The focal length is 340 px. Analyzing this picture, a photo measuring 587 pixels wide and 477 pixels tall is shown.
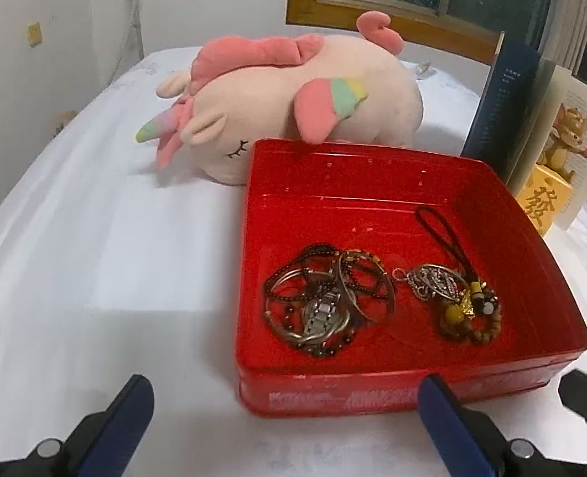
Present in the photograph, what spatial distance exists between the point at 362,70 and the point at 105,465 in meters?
0.365

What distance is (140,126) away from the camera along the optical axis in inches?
18.90

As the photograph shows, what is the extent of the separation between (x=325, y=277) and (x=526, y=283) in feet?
0.610

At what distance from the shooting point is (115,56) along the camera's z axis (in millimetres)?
1392

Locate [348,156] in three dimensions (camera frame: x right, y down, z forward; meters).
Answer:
(0.054, -0.081, 0.324)

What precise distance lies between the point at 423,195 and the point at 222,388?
0.286m

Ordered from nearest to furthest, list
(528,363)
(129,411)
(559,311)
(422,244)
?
(129,411) < (528,363) < (559,311) < (422,244)

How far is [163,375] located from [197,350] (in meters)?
0.031

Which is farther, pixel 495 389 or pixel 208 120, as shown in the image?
pixel 208 120

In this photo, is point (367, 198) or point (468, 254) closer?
point (468, 254)

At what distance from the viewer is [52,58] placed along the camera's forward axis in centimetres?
101.1

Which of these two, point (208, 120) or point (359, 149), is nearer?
point (208, 120)

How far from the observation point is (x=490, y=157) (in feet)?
1.088

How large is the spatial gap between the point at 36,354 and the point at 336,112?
0.333 metres

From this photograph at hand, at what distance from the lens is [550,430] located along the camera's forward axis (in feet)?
0.591

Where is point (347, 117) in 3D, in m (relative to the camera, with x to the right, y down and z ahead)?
(0.050, -0.115, 0.303)

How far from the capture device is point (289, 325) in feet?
0.787

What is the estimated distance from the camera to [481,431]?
0.069 m

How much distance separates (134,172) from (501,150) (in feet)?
1.406

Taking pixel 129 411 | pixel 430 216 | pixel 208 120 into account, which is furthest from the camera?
pixel 430 216

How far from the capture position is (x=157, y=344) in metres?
0.224

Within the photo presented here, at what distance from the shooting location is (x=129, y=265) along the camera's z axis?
276mm

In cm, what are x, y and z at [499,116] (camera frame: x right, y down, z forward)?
(22.1, -14.1, 30.4)
